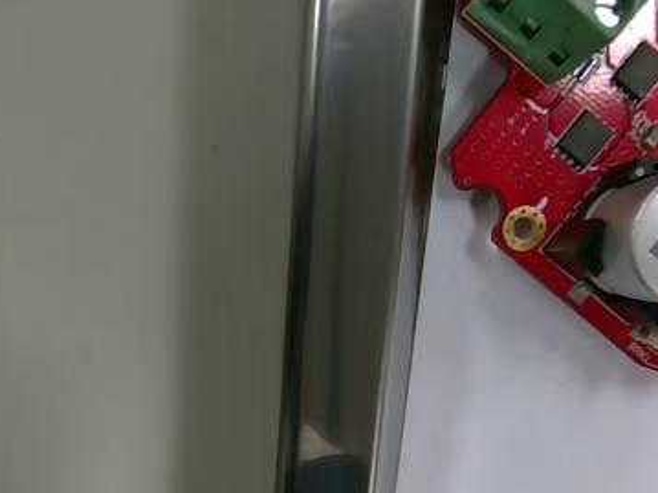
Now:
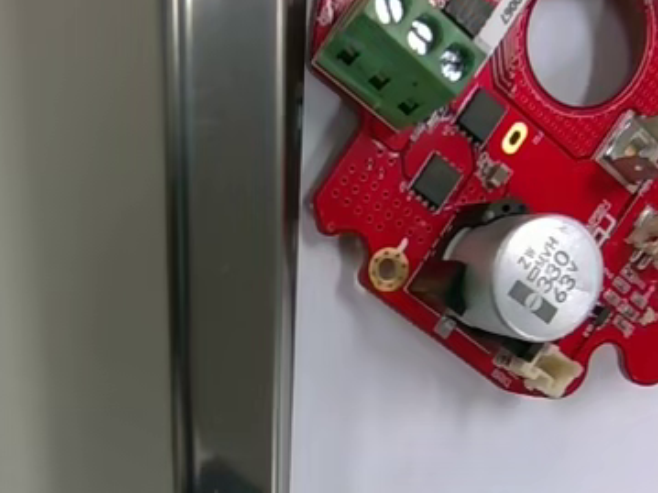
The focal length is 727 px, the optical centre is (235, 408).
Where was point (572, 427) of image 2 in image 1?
out of view
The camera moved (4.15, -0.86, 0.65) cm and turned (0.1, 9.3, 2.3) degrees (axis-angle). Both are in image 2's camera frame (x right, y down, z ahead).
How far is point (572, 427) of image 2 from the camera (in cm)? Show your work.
Same point in image 1: out of view, so can't triangulate
Depth by eye ≈ 13.6 cm
